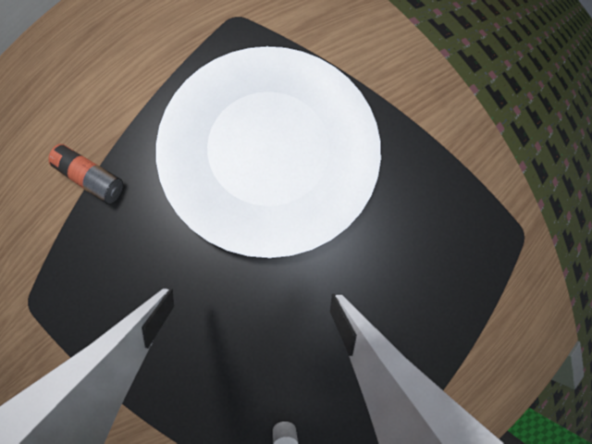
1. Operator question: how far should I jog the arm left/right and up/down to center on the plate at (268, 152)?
0.9 centimeters right, 7.5 centimeters up.
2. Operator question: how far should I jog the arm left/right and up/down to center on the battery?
12.1 centimeters left, 6.4 centimeters up.
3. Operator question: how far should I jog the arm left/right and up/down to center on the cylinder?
2.0 centimeters right, 11.4 centimeters down.
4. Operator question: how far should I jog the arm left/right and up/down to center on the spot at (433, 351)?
13.9 centimeters right, 7.1 centimeters down.
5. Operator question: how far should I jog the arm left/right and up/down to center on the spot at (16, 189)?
22.7 centimeters left, 5.7 centimeters up.
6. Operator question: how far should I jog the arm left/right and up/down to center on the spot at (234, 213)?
1.3 centimeters left, 3.5 centimeters up.
